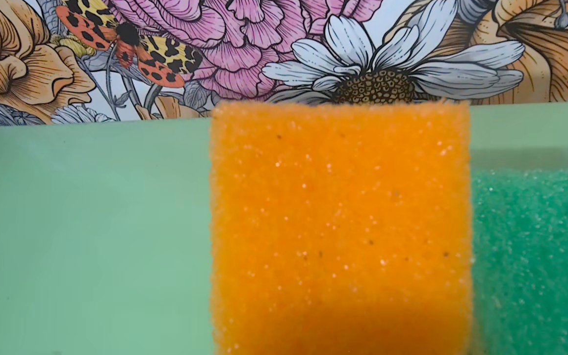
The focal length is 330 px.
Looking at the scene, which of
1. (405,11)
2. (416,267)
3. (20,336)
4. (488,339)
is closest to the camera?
(416,267)

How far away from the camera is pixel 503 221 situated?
11.3 cm

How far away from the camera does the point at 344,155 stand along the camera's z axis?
0.08m

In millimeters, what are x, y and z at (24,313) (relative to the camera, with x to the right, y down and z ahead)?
(-117, 59, 170)

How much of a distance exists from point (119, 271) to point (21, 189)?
0.315 ft

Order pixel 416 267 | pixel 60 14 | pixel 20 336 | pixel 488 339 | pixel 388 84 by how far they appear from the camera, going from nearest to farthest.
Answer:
pixel 416 267, pixel 488 339, pixel 20 336, pixel 388 84, pixel 60 14

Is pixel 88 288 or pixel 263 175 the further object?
pixel 88 288

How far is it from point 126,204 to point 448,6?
1.041ft

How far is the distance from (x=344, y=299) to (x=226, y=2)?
0.36 meters

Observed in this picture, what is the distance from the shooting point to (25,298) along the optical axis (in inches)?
6.88

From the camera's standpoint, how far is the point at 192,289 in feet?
0.51

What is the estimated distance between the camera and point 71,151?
229 mm

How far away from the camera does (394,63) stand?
1.212 ft

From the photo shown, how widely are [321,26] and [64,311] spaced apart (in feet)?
1.03

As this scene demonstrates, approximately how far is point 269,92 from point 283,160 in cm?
37.7

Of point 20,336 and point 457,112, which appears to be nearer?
point 457,112

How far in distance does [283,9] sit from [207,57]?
11.7 cm

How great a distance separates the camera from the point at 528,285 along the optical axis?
9.9cm

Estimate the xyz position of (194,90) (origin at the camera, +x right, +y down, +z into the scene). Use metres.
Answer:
(-0.111, -0.105, 0.472)

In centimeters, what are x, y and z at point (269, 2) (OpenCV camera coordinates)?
(-1.1, -16.3, 35.4)

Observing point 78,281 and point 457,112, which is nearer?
point 457,112

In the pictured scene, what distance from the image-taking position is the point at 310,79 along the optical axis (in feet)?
1.35

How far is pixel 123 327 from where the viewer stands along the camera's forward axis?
152mm
